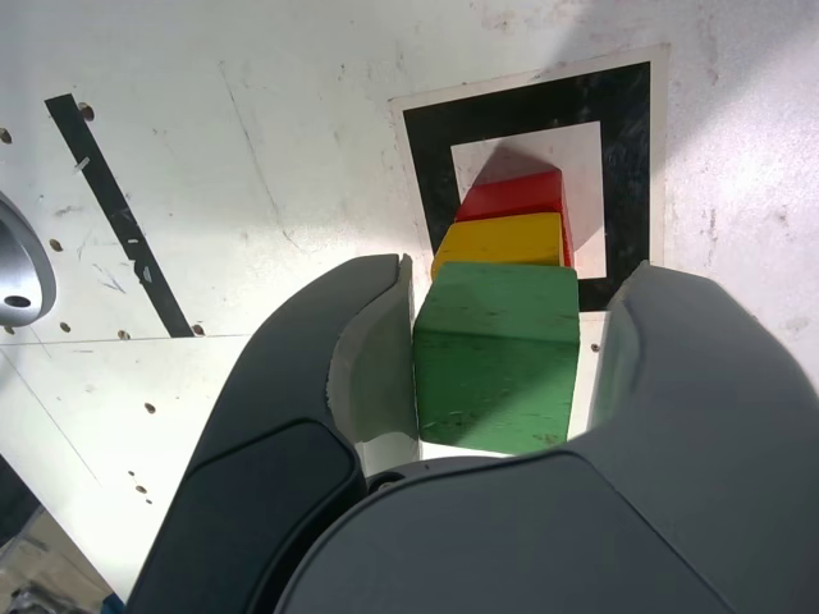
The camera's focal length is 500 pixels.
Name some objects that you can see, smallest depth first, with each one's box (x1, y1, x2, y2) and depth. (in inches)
yellow wooden block: [431, 212, 563, 278]; 6.5 in
red wooden block: [456, 169, 573, 267]; 7.6 in
black tape strip: [45, 93, 195, 338]; 10.3 in

